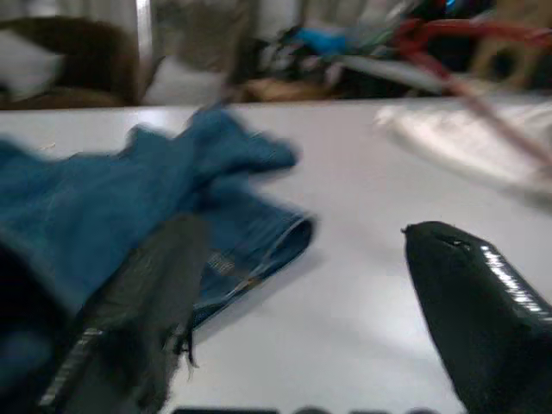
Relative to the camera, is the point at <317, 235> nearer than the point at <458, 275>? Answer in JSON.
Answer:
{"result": false}
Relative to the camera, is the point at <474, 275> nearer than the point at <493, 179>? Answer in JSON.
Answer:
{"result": true}
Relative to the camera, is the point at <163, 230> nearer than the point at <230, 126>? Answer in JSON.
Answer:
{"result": true}
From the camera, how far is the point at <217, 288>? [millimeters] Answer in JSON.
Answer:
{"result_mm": 239}
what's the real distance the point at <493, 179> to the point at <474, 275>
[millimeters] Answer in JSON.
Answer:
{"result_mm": 494}
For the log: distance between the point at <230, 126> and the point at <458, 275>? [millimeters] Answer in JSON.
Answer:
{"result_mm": 391}
